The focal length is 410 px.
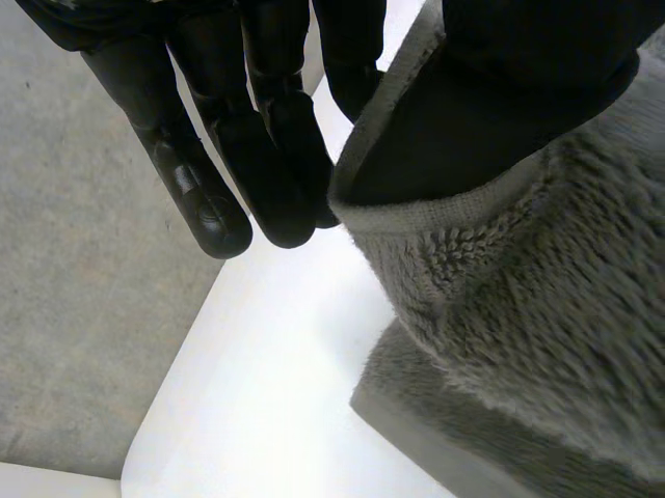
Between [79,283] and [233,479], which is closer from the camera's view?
[233,479]

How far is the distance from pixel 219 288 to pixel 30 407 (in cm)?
27.9

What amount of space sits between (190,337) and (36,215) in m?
0.252

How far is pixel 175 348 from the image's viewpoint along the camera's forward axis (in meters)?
0.606

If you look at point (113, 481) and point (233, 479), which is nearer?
point (233, 479)

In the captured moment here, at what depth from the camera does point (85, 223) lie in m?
0.532

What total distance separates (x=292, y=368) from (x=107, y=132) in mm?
411

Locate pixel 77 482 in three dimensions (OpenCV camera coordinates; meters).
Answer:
(-0.330, 0.298, 0.521)

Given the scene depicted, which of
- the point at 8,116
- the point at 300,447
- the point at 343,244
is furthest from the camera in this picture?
the point at 8,116

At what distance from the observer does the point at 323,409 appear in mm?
301

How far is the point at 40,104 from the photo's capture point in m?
0.495

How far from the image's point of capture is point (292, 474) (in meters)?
0.293

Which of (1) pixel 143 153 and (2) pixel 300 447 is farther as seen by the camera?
(1) pixel 143 153

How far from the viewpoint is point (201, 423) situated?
17.34 inches

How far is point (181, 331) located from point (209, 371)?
0.489ft

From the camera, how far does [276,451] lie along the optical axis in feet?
1.045

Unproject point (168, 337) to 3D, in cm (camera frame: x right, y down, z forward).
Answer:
(-24.4, 12.6, 60.1)

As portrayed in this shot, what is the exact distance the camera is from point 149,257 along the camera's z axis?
576mm

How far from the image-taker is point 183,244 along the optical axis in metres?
0.598

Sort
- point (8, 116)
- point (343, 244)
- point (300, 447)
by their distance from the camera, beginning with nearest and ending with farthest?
point (300, 447) < point (343, 244) < point (8, 116)

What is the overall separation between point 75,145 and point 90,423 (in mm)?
378

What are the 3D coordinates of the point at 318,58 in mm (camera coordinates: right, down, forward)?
(-25, -323, 676)

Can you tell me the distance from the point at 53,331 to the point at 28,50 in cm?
34.8
